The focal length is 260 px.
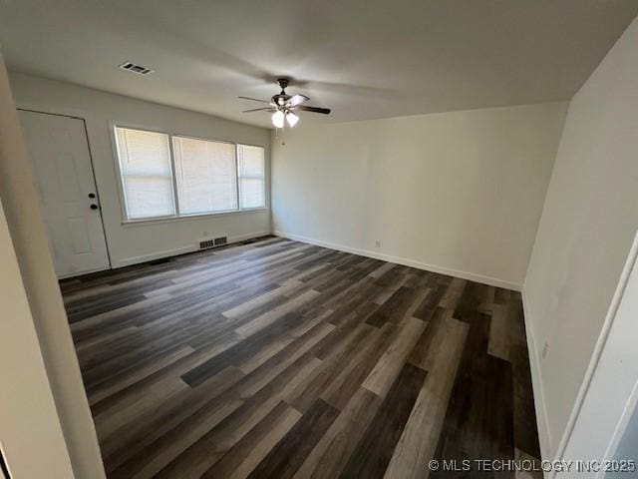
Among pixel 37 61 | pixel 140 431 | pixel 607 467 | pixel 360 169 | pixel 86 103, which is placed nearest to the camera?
pixel 607 467

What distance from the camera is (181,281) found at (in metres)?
3.50

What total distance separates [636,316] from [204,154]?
536 centimetres

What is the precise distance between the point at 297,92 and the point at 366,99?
879 mm

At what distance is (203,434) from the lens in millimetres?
1519

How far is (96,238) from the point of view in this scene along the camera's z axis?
3664mm

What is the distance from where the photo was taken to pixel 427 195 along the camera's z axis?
13.4 feet

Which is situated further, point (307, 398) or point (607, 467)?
point (307, 398)

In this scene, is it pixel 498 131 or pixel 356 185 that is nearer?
pixel 498 131

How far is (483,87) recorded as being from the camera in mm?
2713

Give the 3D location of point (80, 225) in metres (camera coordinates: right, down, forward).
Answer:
(-3.25, -0.20, 3.51)

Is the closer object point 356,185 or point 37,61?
point 37,61

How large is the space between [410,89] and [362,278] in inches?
97.2

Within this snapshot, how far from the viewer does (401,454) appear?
145 centimetres

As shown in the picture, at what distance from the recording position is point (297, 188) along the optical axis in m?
5.65

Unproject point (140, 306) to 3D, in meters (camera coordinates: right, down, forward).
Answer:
(-1.96, 0.74, 2.83)

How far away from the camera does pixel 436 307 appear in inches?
119

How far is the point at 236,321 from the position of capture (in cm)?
261

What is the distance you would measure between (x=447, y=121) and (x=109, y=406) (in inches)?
187

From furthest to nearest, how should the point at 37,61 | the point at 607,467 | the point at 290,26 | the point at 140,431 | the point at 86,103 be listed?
the point at 86,103 > the point at 37,61 > the point at 290,26 > the point at 140,431 > the point at 607,467

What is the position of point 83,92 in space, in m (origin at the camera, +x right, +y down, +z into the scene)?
(-3.01, -1.88, 3.29)

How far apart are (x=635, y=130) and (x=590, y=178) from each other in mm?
551

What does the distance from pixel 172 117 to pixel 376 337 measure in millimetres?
4433
